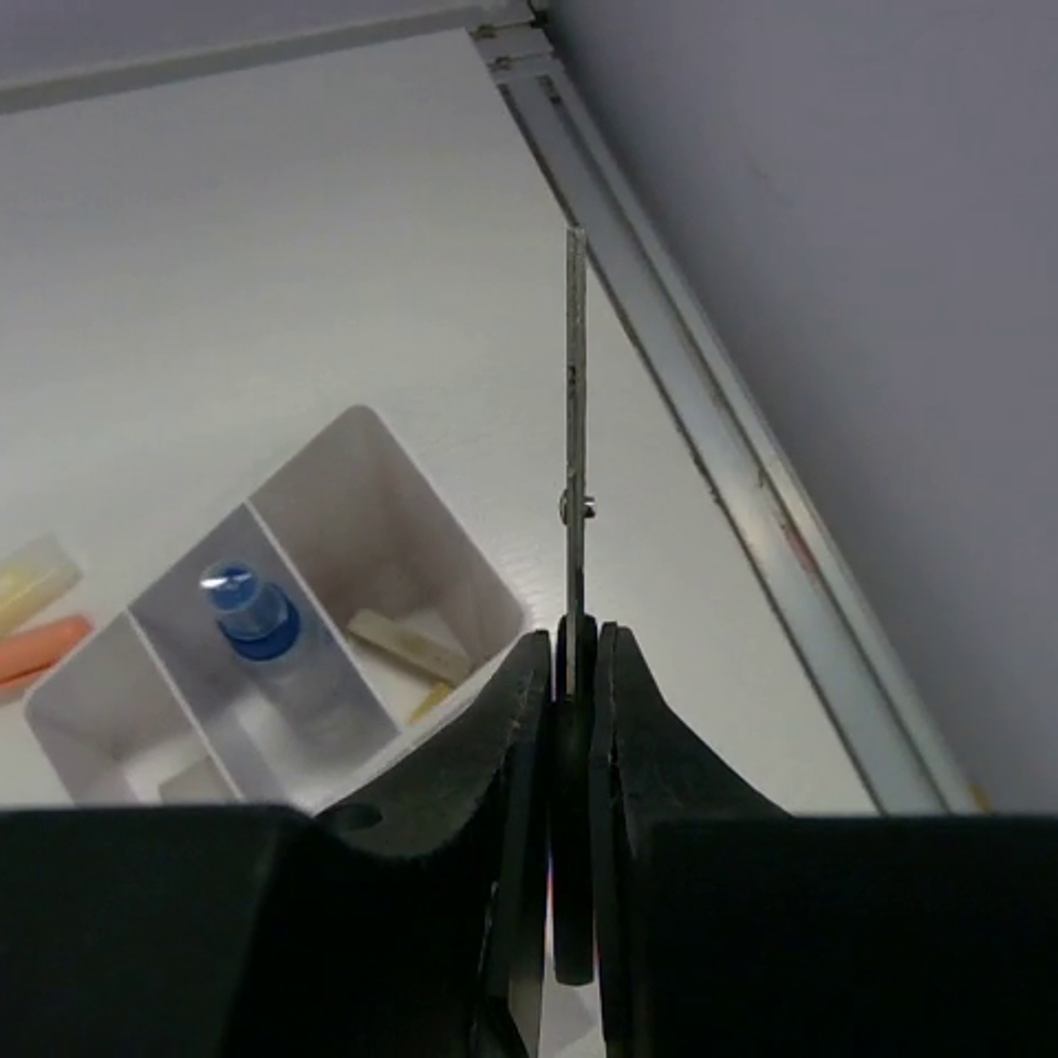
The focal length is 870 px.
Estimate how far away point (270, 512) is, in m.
0.28
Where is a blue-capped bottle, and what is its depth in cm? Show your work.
Pixel: (285, 649)
Endpoints: (247, 669), (319, 621)
Span in the image = √((319 − 247)² + (669 − 621)²) = 87 px
True span ≈ 2.8 cm
Distance = focal length × true span / span in the image = 870 × 2.8 / 87 = 28.0 cm
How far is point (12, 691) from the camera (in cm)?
35.1
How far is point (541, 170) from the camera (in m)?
0.49
